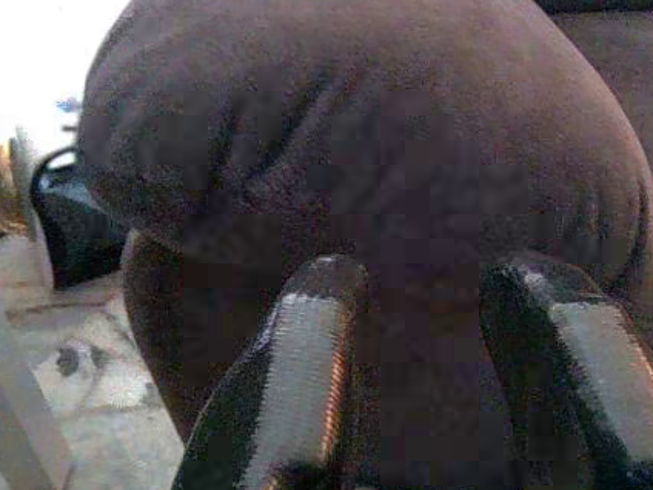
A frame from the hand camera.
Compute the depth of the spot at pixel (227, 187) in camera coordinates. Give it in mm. Somewhere near 226 millimeters.
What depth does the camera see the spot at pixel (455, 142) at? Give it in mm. I'd estimate 223 millimeters.
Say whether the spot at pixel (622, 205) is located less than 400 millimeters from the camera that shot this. yes
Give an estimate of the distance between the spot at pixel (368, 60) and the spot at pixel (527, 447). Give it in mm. Around 168 millimeters, point to point.
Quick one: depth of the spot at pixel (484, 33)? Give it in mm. Roughly 243 millimeters from the viewpoint.
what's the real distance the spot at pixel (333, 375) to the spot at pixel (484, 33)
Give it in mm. It comes to 212 millimeters.
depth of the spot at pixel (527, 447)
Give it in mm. It's about 81 millimeters away.
